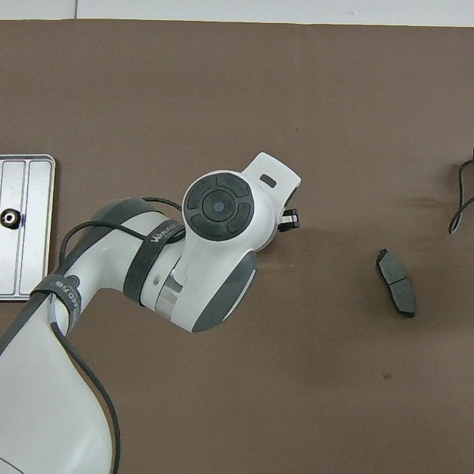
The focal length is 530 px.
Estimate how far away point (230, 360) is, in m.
0.850
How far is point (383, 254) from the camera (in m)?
0.871
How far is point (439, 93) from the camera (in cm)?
91.9
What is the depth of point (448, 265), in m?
0.873
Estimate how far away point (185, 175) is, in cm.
88.9
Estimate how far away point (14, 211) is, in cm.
86.6
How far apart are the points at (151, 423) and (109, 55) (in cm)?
62.5
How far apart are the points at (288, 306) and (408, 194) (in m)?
0.275
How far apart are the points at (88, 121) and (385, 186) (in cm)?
51.7
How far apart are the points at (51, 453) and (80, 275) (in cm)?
18.3
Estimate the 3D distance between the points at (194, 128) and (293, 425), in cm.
51.7
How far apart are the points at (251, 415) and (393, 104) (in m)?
0.571
